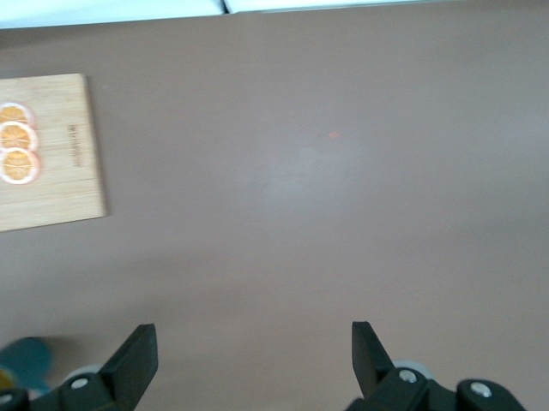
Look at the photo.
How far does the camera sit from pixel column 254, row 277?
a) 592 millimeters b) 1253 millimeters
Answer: a) 592 millimeters
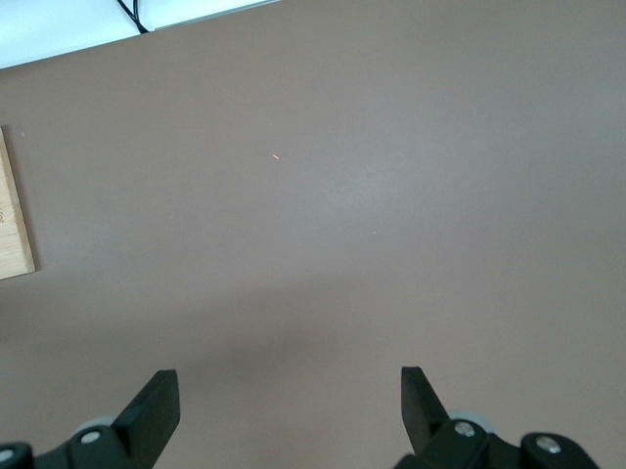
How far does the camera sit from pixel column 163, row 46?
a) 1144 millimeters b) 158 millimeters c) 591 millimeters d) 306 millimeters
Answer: c) 591 millimeters
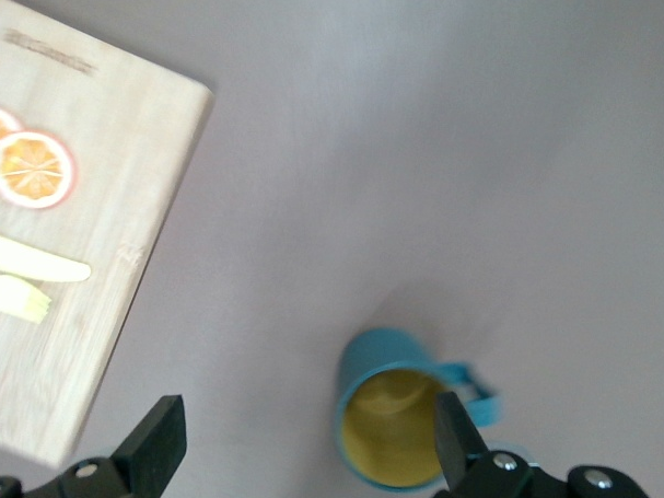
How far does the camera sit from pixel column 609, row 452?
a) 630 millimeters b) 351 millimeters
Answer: b) 351 millimeters
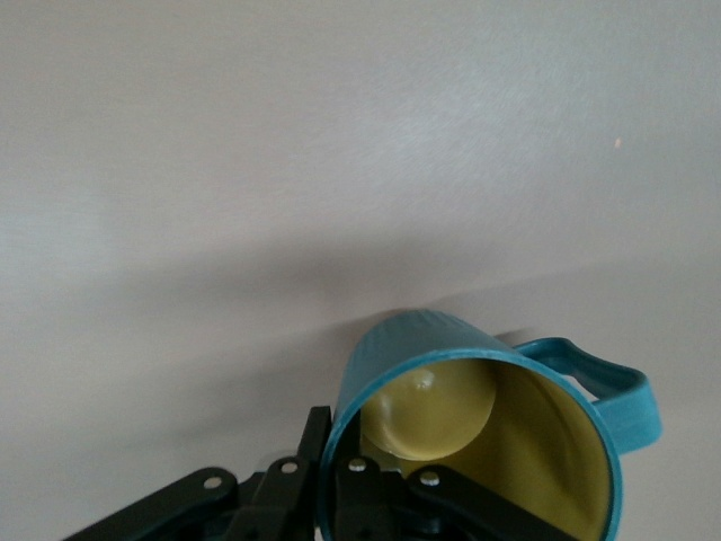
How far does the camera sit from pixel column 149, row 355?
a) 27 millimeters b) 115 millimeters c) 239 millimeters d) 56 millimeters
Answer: c) 239 millimeters
